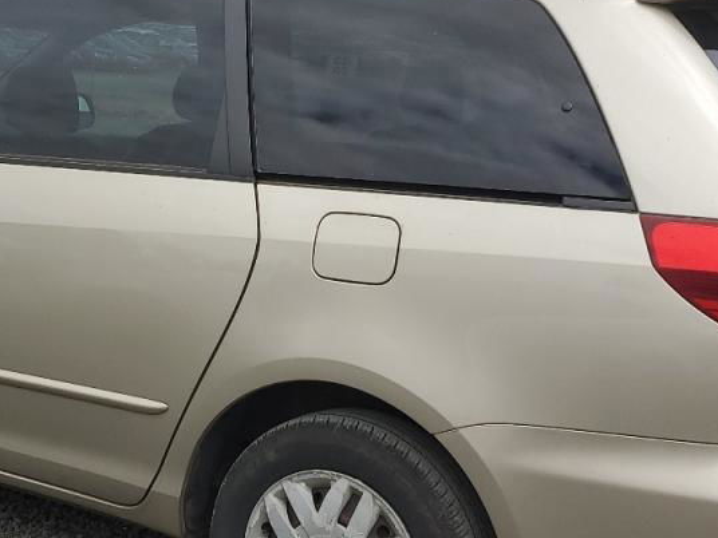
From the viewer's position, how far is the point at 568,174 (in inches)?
124

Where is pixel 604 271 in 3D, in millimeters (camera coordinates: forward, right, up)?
(3026, 500, -6)

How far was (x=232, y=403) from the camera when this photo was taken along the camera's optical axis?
3.44 metres

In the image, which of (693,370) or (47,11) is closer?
(693,370)

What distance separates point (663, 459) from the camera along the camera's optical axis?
9.81 feet

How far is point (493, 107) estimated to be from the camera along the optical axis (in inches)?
128

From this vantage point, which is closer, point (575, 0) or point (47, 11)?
point (575, 0)

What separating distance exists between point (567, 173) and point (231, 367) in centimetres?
90

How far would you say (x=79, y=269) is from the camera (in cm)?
361

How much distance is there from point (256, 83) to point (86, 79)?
1.74ft

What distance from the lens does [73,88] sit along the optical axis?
3.80m

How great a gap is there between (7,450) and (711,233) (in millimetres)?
1957

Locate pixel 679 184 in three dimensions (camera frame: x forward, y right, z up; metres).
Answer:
(3.04, 0.65, 0.17)

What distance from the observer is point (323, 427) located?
10.8 ft

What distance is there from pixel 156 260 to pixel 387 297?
0.64 m

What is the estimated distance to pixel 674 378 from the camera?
9.71ft

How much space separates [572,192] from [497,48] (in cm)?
39

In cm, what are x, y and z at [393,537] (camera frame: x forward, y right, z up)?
(325, 8, -61)

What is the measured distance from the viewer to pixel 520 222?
124 inches

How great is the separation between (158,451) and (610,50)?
1.45 metres
